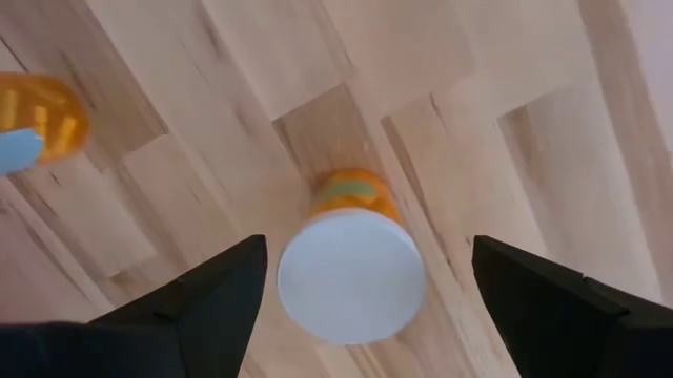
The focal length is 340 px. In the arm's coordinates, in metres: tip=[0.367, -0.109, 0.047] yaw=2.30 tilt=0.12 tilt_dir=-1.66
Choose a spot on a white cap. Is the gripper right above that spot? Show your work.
White cap: pixel (351, 277)
Going straight down, the gripper lands at: (375, 248)
Gap right in the picture: about -0.007 m
Gap up in the picture: about -0.005 m
Picture right, in the arm's axes = (cos(yaw), sin(yaw)) = (cos(2.30), sin(2.30)) = (-0.666, 0.746)
Picture up, in the arm's axes = (-sin(yaw), cos(yaw)) = (-0.746, -0.666)
Move = gap right * picture right + gap up * picture up = -0.007 * (-0.666, 0.746) + (-0.005) * (-0.746, -0.666) = (0.008, -0.002) m
Target = tip + move = (0.367, -0.109) + (0.008, -0.002) = (0.375, -0.111) m
Length of the move = sqrt(0.008^2 + (-0.002)^2) = 0.008 m
Lined up (within 0.02 m)? 0.008 < 0.02, so yes
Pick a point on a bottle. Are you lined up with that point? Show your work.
Bottle: pixel (43, 116)
Going straight down, the gripper lands at: (375, 248)
Gap right in the picture: about -0.134 m
Gap up in the picture: about 0.039 m
Picture right, in the arm's axes = (cos(yaw), sin(yaw)) = (cos(2.30), sin(2.30)) = (-0.666, 0.746)
Picture up, in the arm's axes = (-sin(yaw), cos(yaw)) = (-0.746, -0.666)
Move = gap right * picture right + gap up * picture up = -0.134 * (-0.666, 0.746) + 0.039 * (-0.746, -0.666) = (0.060, -0.126) m
Target = tip + move = (0.367, -0.109) + (0.060, -0.126) = (0.427, -0.235) m
Length of the move = sqrt(0.060^2 + (-0.126)^2) = 0.140 m
Lined up (within 0.02 m)? 0.140 >= 0.02, so no
